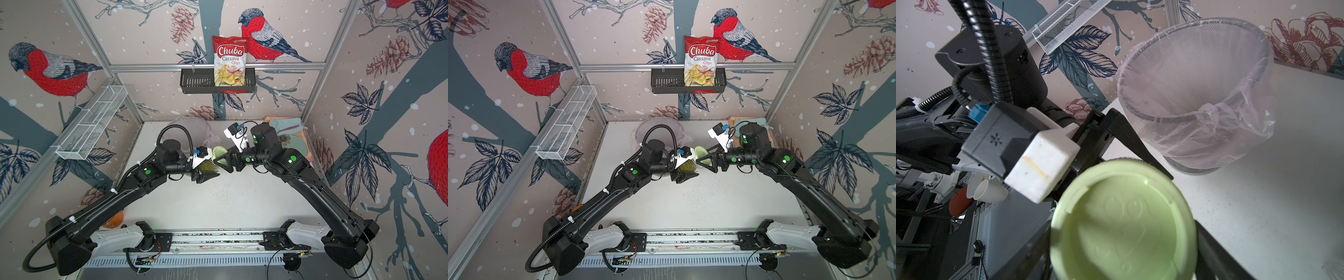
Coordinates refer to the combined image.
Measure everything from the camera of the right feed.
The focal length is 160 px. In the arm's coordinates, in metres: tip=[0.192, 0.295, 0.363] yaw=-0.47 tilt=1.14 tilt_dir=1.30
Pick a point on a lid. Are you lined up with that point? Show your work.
Lid: pixel (1123, 227)
Where the gripper would land if it went straight down: (1122, 227)
Offset right in the image ≈ 0.001 m
Offset up in the image ≈ 0.000 m
Image right, in the arm's axes = (cos(yaw), sin(yaw)) = (cos(-0.47), sin(-0.47)) = (0.892, -0.453)
Image up, in the arm's axes = (-sin(yaw), cos(yaw)) = (0.453, 0.892)
Move = offset right * image right + offset up * image up = 0.001 * (0.892, -0.453) + 0.000 * (0.453, 0.892) = (0.001, 0.000) m
Goal = tip + move = (0.192, 0.295) + (0.001, 0.000) = (0.193, 0.295) m
Length of the move = sqrt(0.001^2 + 0.000^2) = 0.001 m
Lined up (within 0.02 m)? 0.001 < 0.02, so yes
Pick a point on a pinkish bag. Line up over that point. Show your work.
Pinkish bag: pixel (1197, 92)
Where the gripper would land if it went straight down: (1122, 227)
Offset right in the image ≈ 0.120 m
Offset up in the image ≈ 0.335 m
Image right, in the arm's axes = (cos(yaw), sin(yaw)) = (cos(-0.47), sin(-0.47)) = (0.892, -0.453)
Image up, in the arm's axes = (-sin(yaw), cos(yaw)) = (0.453, 0.892)
Move = offset right * image right + offset up * image up = 0.120 * (0.892, -0.453) + 0.335 * (0.453, 0.892) = (0.259, 0.244) m
Goal = tip + move = (0.192, 0.295) + (0.259, 0.244) = (0.451, 0.539) m
Length of the move = sqrt(0.259^2 + 0.244^2) = 0.356 m
Lined up already (within 0.02 m)? 0.356 >= 0.02, so no
